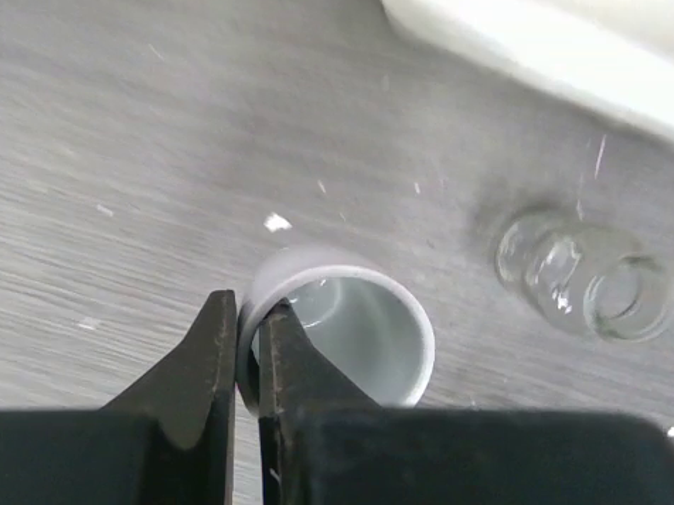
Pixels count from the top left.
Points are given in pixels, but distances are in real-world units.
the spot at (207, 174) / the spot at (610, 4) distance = 19.6 cm
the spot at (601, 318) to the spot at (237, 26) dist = 19.2 cm
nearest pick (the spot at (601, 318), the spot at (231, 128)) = the spot at (601, 318)
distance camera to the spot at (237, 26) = 27.1 cm
